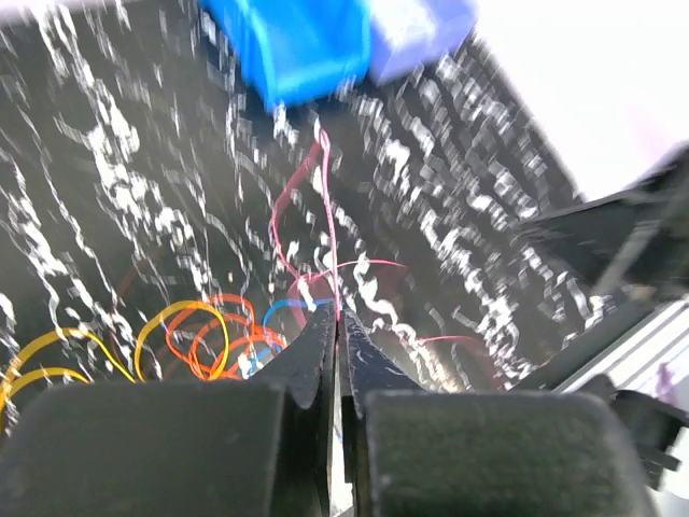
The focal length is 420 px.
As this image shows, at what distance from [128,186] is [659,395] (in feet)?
1.786

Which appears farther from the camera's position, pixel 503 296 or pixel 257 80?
pixel 503 296

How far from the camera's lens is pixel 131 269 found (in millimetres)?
467

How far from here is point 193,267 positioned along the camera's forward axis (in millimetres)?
484

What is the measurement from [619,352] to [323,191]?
1.570 feet

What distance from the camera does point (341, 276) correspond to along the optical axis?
0.525 metres

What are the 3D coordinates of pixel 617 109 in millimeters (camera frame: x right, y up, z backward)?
(397, 224, -607)

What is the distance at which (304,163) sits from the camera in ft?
1.818

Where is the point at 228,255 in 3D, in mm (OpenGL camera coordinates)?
(-139, 8, -498)

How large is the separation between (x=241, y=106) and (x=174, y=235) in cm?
19.7

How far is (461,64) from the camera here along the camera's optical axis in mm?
669

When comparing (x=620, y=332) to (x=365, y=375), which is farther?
(x=620, y=332)

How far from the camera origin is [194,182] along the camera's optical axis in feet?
1.676

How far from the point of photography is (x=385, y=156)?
23.13 inches

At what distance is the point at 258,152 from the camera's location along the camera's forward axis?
54.3 cm

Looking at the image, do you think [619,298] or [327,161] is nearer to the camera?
[327,161]

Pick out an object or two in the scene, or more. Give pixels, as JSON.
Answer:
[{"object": "thin pink-red cable", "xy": [323, 183]}]

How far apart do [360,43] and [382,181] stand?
0.587 ft
